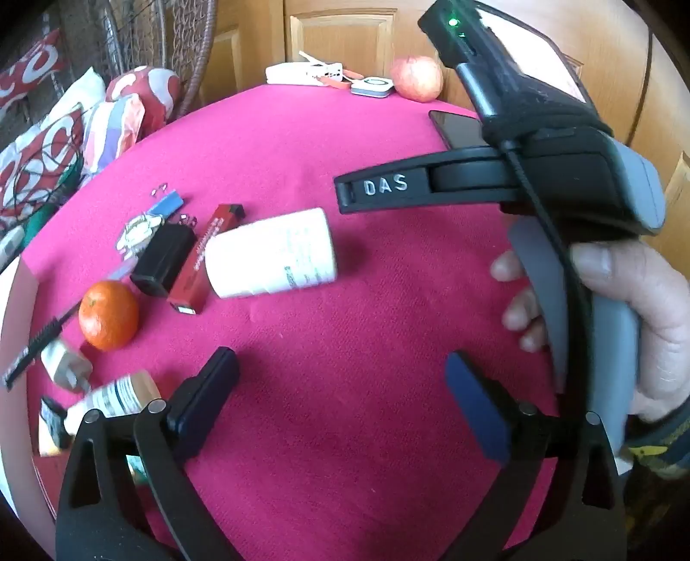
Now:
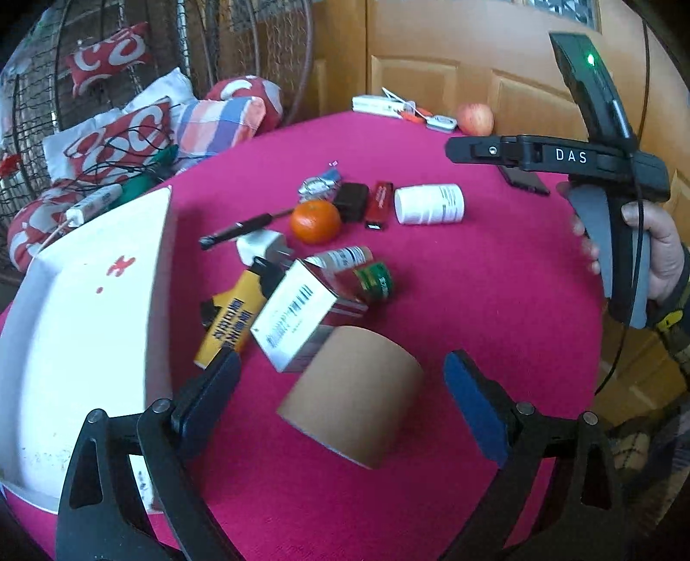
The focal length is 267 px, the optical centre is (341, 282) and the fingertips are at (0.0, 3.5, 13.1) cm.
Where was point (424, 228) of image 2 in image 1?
[266, 302]
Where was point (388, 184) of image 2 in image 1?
[233, 211]
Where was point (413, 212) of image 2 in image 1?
[232, 289]
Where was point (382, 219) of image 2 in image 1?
[194, 297]
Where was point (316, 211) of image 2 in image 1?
[97, 307]
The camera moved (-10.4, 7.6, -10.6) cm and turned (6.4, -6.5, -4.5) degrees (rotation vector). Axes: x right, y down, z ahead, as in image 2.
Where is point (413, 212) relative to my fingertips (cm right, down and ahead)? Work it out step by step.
Same point in image 1: (232, 289)
Lens distortion: small
Corrected for the turn = (232, 289) rotated by (-6.4, 6.5, 4.5) degrees = (264, 311)
Parallax in x = 264 - 413 = -149 px
Pixels from centre = 264 - 341 = -77 px
Depth = (focal length * move right - pixels from centre * move ahead) / parallax = (267 * (-10.4) - (-77) * (-10.6)) / (-149) = (-2776.8 - 816.2) / (-149) = -3593 / (-149) = 24.1 cm
Right of the camera: about 6.9 cm
Down from the camera: about -6.6 cm
From the fingertips = (right, down, depth) - fingertips = (6.9, -6.6, 24.1) - (0.0, 3.5, 13.1) = (6.9, -10.1, 11.0) cm
Between the fingers? no
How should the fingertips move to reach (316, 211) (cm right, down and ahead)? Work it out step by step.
Same point in image 1: (97, 307)
Lens distortion: too large to triangulate
Depth: about 22.0 cm
Right of the camera: about -2.1 cm
Down from the camera: about -6.0 cm
From the fingertips = (right, down, depth) - fingertips = (-2.1, -6.0, 22.0) - (0.0, 3.5, 13.1) = (-2.1, -9.5, 8.9) cm
Between the fingers? no
